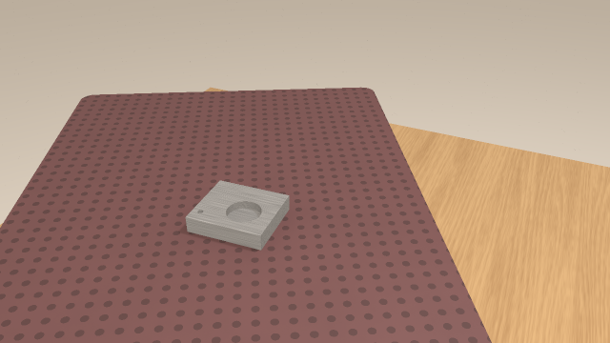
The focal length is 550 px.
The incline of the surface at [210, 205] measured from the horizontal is 0 degrees.
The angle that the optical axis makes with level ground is 32 degrees.
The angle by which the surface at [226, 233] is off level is 90 degrees.
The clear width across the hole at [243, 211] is 3 centimetres.
